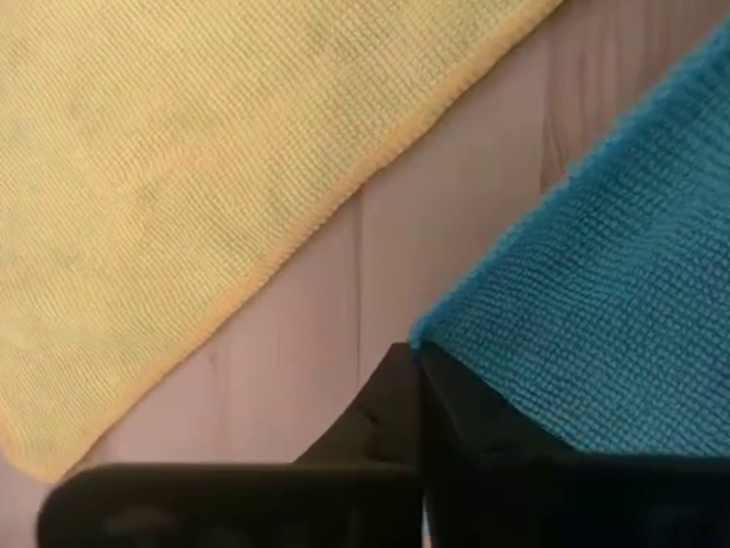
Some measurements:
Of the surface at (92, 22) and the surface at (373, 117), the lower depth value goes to the surface at (373, 117).
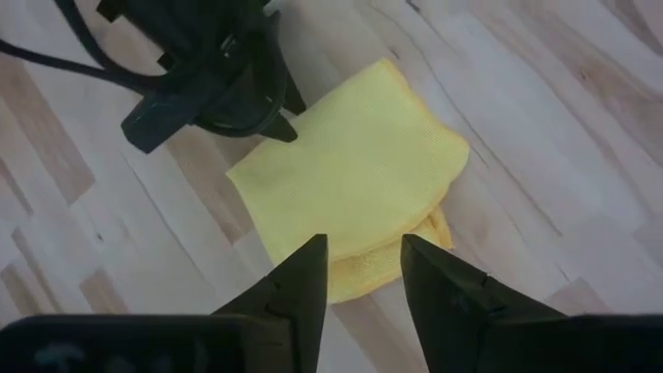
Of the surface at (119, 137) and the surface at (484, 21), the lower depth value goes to the surface at (484, 21).
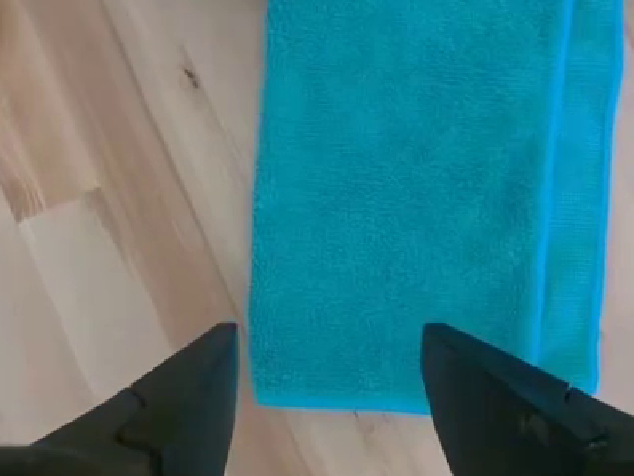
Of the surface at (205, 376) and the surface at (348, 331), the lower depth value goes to the surface at (205, 376).
